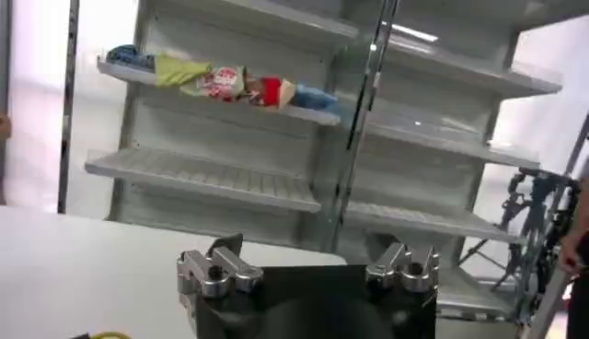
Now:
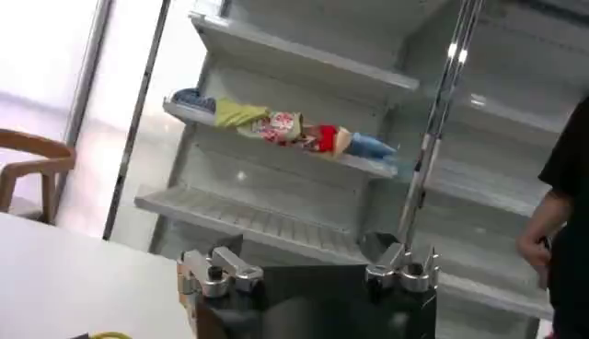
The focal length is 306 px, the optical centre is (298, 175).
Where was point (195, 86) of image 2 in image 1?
[131, 41]
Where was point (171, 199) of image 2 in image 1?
[124, 162]
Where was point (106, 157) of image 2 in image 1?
[45, 120]
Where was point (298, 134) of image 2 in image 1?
[242, 89]
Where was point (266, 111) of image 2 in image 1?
[208, 68]
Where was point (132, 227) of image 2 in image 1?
[87, 191]
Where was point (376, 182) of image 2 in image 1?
[324, 129]
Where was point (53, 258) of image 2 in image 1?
[10, 235]
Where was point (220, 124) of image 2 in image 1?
[162, 84]
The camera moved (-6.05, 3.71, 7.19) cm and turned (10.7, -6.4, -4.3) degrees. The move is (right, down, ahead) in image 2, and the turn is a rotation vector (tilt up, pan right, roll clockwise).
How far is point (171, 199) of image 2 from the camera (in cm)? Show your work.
Match in image 1: (124, 162)
Lens distortion: small
With the camera's turn undone = (124, 162) rotated by (-10.7, 6.4, 4.3) degrees = (165, 207)
Shift in y = 207 - 199 = 8 px, too small to triangulate
Estimated depth: about 121.4 cm
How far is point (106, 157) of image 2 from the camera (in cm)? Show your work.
Match in image 1: (45, 120)
Lens distortion: small
With the camera's turn undone = (45, 120) rotated by (-10.7, 6.4, 4.3) degrees = (104, 164)
Shift in y = 164 - 157 = 7 px, too small to triangulate
Estimated depth: about 172.2 cm
